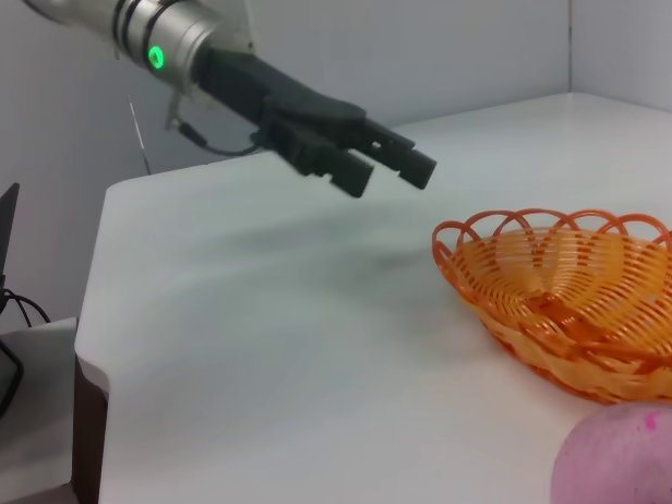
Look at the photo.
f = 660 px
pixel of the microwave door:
Not in view.
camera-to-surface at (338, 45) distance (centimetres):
77.5
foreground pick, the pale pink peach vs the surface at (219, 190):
pale pink peach
